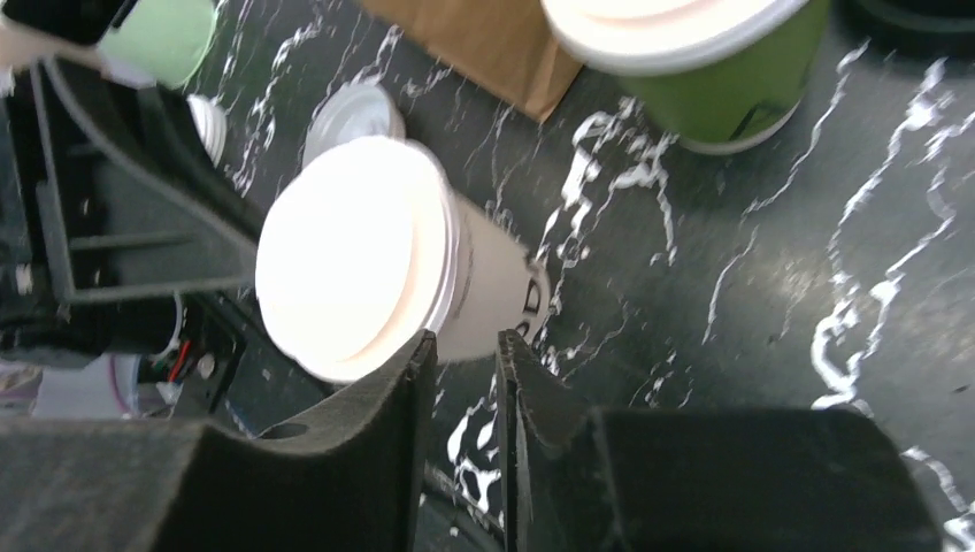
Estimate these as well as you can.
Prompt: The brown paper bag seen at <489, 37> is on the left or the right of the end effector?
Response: right

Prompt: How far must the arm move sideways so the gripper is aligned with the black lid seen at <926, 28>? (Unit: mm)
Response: right: 170 mm

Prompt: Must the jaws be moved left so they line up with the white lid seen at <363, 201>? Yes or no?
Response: yes

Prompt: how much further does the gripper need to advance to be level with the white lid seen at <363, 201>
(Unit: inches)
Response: roughly 1.9 in

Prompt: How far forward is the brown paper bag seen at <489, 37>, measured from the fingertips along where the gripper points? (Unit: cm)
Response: roughly 14.8 cm

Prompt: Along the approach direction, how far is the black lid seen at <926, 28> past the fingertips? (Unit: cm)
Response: roughly 10.3 cm

